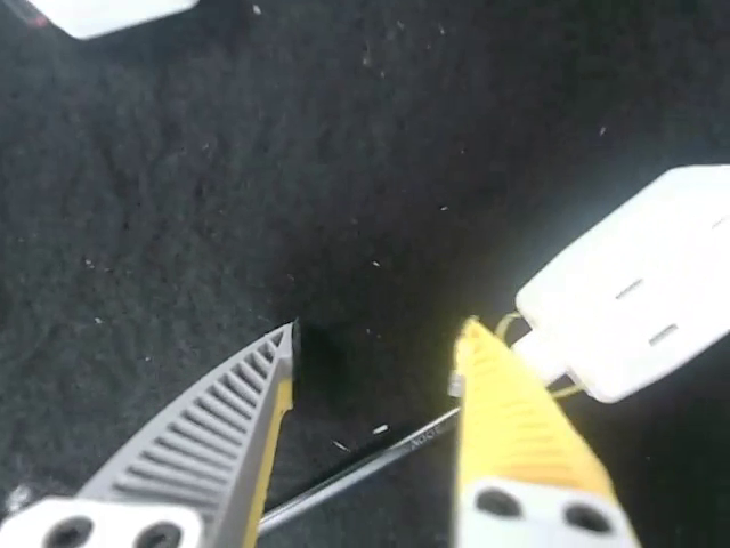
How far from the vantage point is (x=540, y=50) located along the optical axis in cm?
12.0

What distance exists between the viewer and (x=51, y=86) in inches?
4.62

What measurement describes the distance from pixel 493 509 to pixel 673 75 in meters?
0.107

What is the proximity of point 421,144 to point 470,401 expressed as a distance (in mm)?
59

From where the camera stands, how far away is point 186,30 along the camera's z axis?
11.7 centimetres

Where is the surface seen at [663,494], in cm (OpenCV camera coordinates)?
(7.9, 5.8, 13.1)

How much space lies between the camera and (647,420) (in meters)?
0.129

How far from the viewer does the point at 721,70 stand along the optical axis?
0.396 ft

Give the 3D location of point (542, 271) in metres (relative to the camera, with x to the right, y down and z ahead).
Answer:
(0.045, 0.001, 0.122)

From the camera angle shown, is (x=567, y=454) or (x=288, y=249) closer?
(x=567, y=454)

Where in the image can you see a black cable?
(365,462)

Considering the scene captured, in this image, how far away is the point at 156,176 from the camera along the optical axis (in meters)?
0.120

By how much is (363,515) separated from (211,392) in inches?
2.31

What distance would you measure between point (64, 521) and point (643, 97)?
5.48 inches

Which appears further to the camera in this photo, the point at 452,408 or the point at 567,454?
the point at 452,408

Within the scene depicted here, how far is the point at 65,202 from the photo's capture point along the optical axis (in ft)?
0.393

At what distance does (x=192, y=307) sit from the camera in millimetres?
123

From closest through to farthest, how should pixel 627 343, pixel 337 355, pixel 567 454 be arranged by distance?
pixel 567 454, pixel 627 343, pixel 337 355
